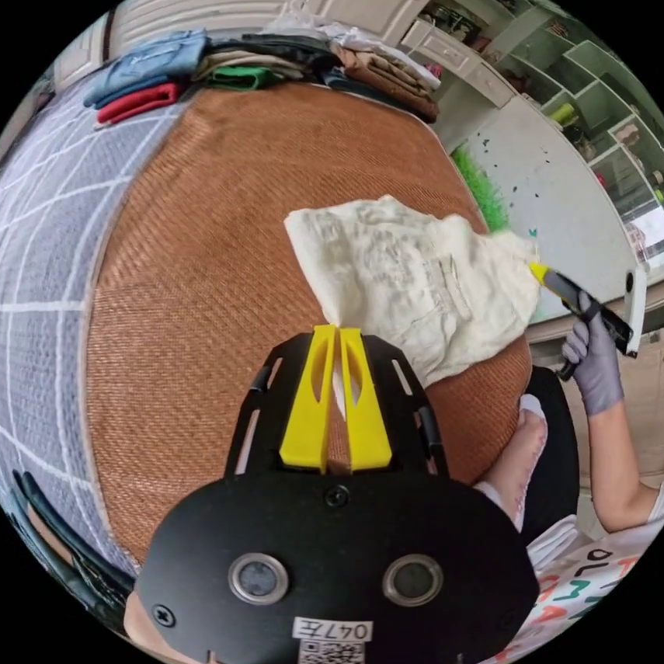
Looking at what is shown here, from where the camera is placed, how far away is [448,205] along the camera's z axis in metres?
0.482

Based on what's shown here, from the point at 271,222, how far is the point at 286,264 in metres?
0.081

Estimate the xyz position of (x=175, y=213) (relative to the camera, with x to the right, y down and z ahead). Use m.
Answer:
(-0.254, -0.190, 0.268)

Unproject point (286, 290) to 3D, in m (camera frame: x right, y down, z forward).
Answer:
(-0.064, -0.058, 0.299)

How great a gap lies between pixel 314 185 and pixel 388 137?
39.7 centimetres

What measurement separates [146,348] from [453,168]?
37.69 inches

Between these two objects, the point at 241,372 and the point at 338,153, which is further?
the point at 338,153

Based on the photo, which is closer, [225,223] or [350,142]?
[225,223]

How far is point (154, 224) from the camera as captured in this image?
0.254 m

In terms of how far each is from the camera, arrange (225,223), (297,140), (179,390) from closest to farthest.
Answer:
(179,390)
(225,223)
(297,140)

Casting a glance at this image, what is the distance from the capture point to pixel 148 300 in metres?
0.235

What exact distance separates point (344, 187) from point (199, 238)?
0.285 metres

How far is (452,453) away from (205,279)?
0.482 metres

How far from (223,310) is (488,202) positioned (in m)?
2.162

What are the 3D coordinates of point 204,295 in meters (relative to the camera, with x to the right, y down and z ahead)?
(-0.172, -0.049, 0.263)

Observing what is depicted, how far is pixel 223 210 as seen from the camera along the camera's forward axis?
0.967ft

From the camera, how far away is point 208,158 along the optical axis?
0.995ft

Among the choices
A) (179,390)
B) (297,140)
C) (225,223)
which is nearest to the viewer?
(179,390)

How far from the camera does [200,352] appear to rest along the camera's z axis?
25.0 cm

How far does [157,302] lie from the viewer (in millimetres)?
240

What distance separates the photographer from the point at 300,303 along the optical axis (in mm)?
300

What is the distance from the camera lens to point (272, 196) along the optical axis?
32.6cm
